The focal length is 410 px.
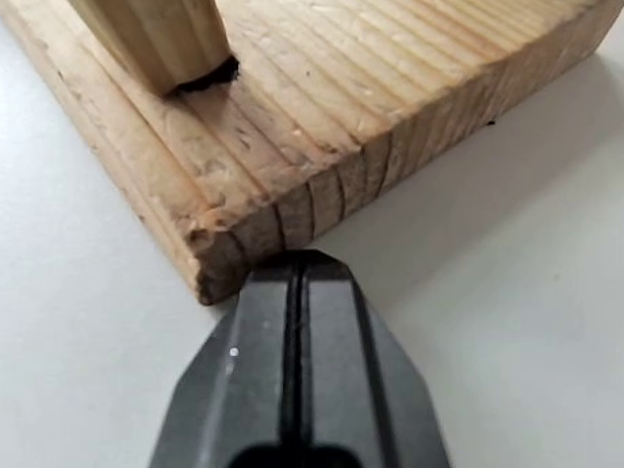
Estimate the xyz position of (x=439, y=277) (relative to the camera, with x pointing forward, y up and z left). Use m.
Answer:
(0.103, -0.011, -0.032)

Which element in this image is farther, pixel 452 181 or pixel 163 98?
pixel 452 181

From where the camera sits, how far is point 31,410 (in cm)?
8.7

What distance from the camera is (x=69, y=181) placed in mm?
115

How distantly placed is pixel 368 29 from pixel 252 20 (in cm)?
3.2

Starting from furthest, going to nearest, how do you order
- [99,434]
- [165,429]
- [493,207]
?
[493,207]
[99,434]
[165,429]

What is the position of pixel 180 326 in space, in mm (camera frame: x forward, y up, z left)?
(95, -22, 30)

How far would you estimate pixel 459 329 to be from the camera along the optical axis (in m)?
0.10

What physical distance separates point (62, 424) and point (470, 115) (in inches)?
4.91

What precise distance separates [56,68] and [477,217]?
0.376 ft

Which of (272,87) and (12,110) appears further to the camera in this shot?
(12,110)

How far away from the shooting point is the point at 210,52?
0.09 m

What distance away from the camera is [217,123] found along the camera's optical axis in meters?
0.09

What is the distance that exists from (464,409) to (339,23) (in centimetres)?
10.2

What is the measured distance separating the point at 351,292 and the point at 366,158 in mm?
33

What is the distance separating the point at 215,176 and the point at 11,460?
0.232 feet

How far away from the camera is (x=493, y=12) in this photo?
11.9 cm

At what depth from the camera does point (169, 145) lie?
0.09 metres

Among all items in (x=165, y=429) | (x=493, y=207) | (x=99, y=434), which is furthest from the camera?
(x=493, y=207)

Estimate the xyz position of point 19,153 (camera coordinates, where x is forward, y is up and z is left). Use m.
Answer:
(0.119, 0.023, 0.084)

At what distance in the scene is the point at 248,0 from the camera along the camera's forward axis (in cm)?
11.7

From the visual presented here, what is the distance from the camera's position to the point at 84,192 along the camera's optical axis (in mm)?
113

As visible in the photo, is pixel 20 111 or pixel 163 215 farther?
pixel 20 111
